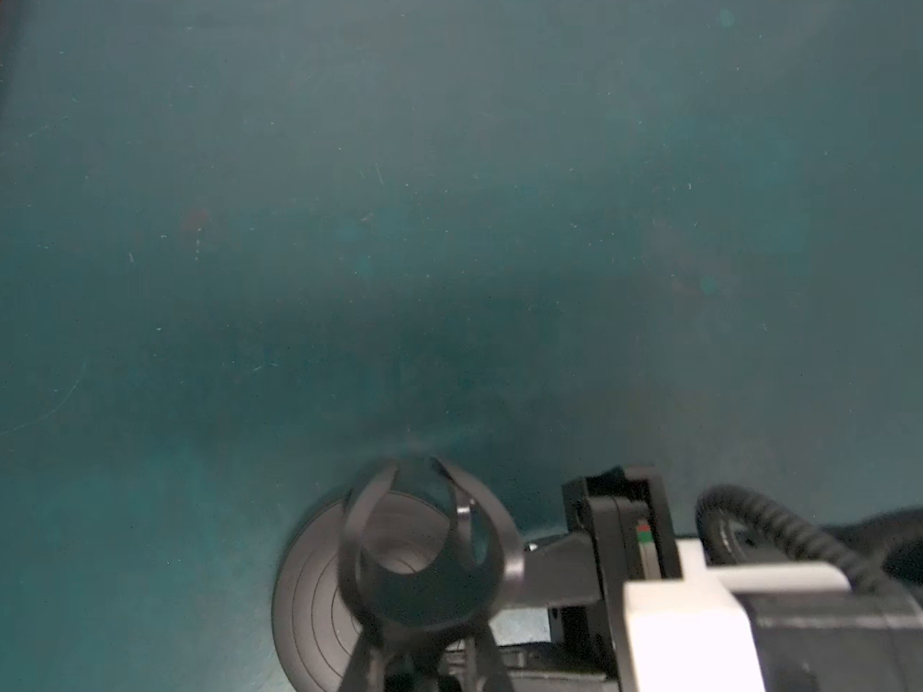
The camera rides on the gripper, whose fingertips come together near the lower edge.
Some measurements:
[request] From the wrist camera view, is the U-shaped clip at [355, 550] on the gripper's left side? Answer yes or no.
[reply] yes
